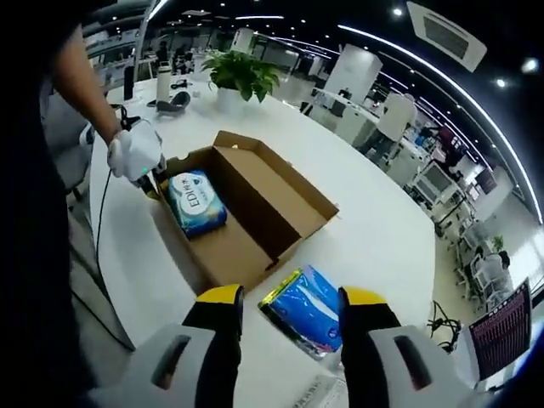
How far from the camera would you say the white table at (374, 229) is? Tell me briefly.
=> Looks like 521 mm.
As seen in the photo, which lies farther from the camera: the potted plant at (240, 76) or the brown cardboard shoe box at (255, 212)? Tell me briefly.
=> The potted plant is more distant.
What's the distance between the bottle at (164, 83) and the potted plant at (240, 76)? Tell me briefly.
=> About 341 mm.
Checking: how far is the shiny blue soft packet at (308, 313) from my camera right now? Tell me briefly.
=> Close to 236 mm.
